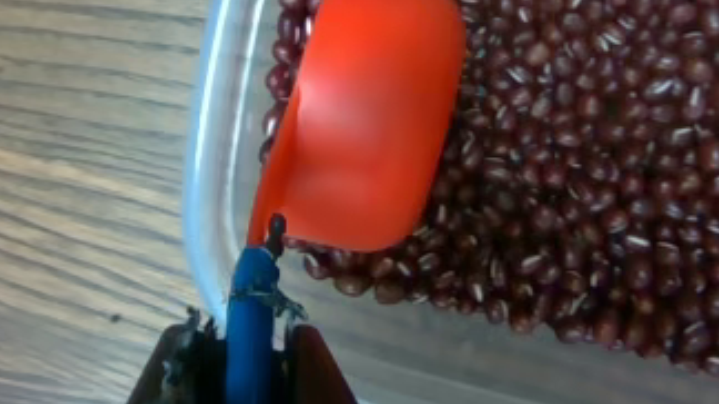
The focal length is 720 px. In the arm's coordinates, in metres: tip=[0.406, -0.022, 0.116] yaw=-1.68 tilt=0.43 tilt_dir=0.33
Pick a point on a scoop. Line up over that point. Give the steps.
Scoop: at (362, 132)
Going straight down, the gripper lands at: (263, 363)
Error right in the image ≈ 0.009 m
Error up in the image ≈ 0.026 m
Image right, in the arm's axes = (cos(yaw), sin(yaw)) = (cos(-1.68), sin(-1.68)) = (-0.109, -0.994)
Image up, in the arm's axes = (-sin(yaw), cos(yaw)) = (0.994, -0.109)
Move = error right × image right + error up × image up = 0.009 × (-0.109, -0.994) + 0.026 × (0.994, -0.109) = (0.025, -0.012) m
Goal = tip + move = (0.406, -0.022) + (0.025, -0.012) = (0.431, -0.034) m
Length of the move = √(0.025² + (-0.012)²) = 0.028 m
Lined up before moving (within 0.02 m)? 0.028 ≥ 0.02, so no
